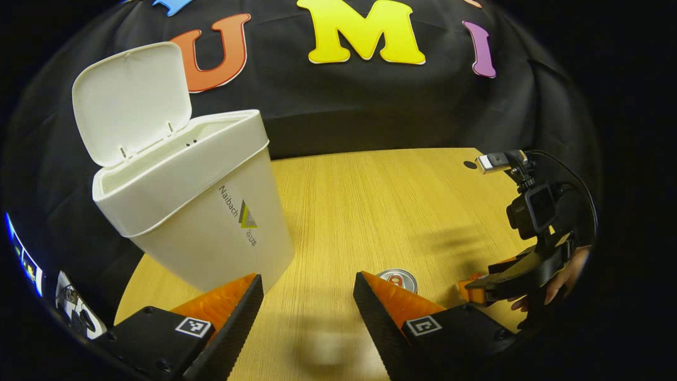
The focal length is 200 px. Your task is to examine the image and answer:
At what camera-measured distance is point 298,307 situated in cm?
26.1

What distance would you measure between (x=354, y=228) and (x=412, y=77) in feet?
1.68

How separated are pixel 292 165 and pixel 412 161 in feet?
1.27

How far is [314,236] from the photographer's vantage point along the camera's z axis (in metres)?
0.39

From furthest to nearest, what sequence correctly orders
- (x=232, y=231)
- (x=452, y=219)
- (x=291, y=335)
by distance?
(x=452, y=219) > (x=291, y=335) > (x=232, y=231)

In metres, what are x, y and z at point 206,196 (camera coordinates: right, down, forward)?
(-0.116, 0.005, 0.150)

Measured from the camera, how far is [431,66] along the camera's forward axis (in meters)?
0.45

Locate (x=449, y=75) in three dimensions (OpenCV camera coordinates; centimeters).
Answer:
(37.1, -41.0, 46.7)

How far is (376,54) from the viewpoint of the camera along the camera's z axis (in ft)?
1.42

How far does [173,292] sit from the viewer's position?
9.70 inches

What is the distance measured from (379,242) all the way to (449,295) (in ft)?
0.58

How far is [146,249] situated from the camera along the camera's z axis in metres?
0.10

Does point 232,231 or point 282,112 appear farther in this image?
point 282,112

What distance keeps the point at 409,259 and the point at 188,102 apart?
497 millimetres

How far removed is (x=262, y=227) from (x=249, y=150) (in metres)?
0.12

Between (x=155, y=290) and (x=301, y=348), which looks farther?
(x=155, y=290)

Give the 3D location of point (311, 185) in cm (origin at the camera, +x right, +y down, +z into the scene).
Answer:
(-7.3, -1.5, 53.4)

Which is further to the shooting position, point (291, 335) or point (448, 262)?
point (448, 262)

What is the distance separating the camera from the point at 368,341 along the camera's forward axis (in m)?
0.21

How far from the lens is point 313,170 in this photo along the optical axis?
596mm

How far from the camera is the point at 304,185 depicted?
53.9 cm

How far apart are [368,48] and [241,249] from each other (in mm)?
601

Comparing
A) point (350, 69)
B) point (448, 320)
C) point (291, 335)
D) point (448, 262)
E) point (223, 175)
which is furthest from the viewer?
point (350, 69)
